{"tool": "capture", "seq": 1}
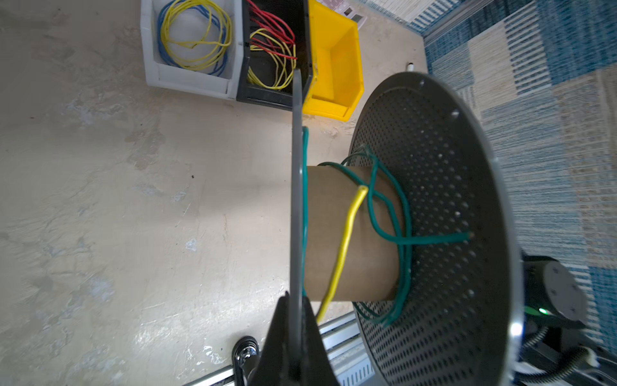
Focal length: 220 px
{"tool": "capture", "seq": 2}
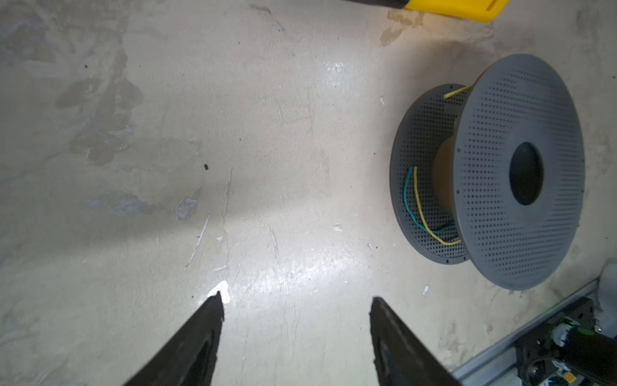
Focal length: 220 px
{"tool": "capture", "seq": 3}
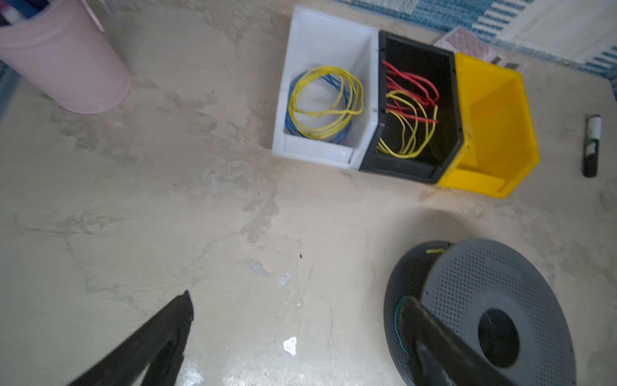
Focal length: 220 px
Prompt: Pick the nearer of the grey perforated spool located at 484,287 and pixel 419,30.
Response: The grey perforated spool located at 484,287.

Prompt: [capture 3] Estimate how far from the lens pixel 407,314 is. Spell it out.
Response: Nine centimetres.

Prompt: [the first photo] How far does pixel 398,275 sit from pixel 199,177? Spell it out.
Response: Thirty-one centimetres.

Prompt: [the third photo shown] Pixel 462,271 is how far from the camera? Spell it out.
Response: Twenty-five centimetres.

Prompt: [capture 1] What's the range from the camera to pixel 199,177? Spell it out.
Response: Thirty-four centimetres.

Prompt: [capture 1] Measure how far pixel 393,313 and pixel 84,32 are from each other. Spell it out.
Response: Forty-seven centimetres.

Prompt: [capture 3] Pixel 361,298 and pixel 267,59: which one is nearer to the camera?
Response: Pixel 361,298.

